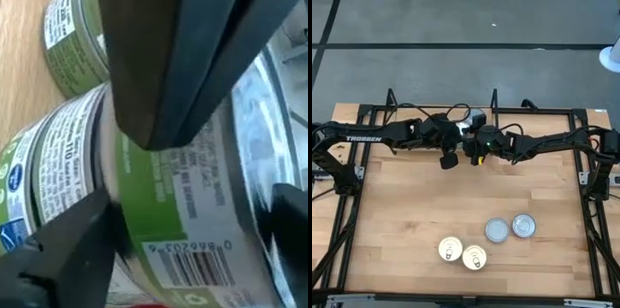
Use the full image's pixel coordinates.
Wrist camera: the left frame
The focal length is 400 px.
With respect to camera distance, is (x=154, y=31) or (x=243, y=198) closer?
(x=154, y=31)

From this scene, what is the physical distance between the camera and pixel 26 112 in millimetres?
179

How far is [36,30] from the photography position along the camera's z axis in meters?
0.197

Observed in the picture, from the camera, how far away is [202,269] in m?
0.098

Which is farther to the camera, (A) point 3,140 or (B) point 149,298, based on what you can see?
(A) point 3,140

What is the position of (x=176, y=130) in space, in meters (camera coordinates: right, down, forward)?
(0.004, -0.004, 0.070)

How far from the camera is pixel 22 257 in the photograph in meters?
0.069

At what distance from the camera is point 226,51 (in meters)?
0.063

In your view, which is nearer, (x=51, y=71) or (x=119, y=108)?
(x=119, y=108)

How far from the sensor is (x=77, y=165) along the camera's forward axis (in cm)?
11.8

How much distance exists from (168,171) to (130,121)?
0.026 m

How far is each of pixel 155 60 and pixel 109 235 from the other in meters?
0.053

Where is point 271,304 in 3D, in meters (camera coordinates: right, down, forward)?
(0.028, 0.035, 0.097)

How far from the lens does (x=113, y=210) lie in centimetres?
10.3

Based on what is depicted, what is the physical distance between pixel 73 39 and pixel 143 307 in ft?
0.399

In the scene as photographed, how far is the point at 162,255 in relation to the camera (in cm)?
10.0
